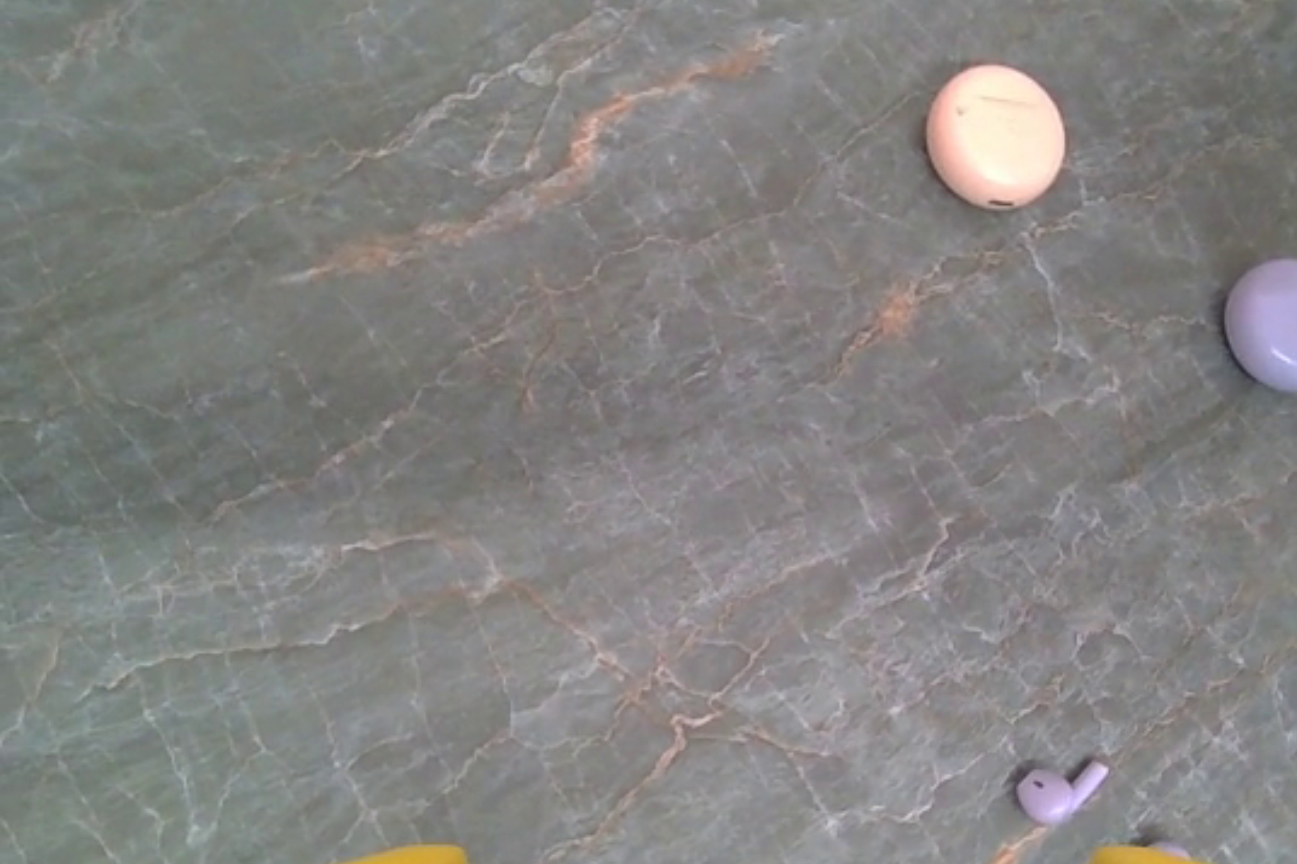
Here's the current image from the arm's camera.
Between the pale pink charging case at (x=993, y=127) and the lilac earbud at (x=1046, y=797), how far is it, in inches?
about 9 inches
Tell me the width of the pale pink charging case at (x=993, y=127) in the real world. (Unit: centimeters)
about 5 centimeters
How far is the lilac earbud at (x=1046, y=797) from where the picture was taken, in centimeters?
about 29 centimeters
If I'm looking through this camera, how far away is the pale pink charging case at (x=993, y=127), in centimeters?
about 32 centimeters
